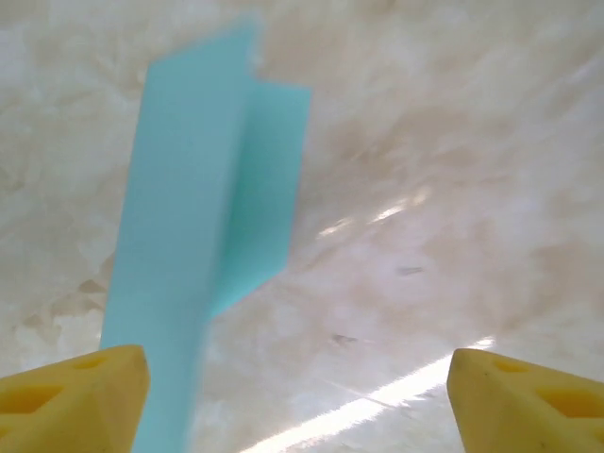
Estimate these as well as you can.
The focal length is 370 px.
### What's the distance to the spot at [307, 360] from the camera position?
Maybe 20.4 cm.

### How far apart, point to point, are the spot at [351, 100] and the spot at [215, 32]?
Roughly 8.6 cm in a straight line.

### what is distance between the spot at [40, 178] and the spot at [319, 190]
approx 15.6 cm

### Please determine how far apart the spot at [555, 226] and the spot at [25, 277] are.
That's roughly 29.8 cm.

### Compute the depth of the spot at [351, 100] in camera coordinates.
That's 20.8 cm.

